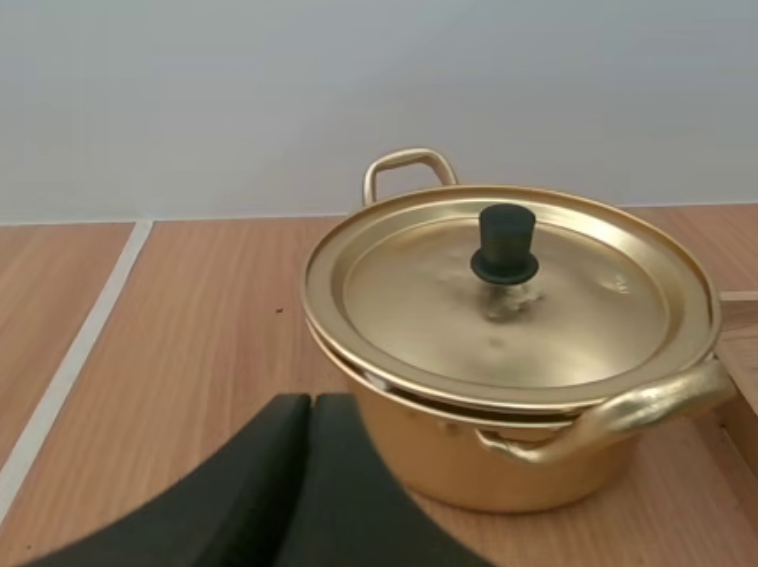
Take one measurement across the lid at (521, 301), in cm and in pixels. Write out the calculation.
Actual span ~ 16.5 cm
Opposite edges: (310, 260), (714, 339)
Span in pixels = sqrt((714 - 310)**2 + (339 - 260)**2) = 412 px
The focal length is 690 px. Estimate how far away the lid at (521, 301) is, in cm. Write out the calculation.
Depth = focal length * actual span / span in pixels = 690 * 16.5 / 412 = 27.6 cm
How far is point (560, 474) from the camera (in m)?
0.252
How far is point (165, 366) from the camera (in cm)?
35.7
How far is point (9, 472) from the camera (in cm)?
29.7
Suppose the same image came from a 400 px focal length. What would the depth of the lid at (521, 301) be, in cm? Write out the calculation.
Depth = focal length * actual span / span in pixels = 400 * 16.5 / 412 = 16.0 cm
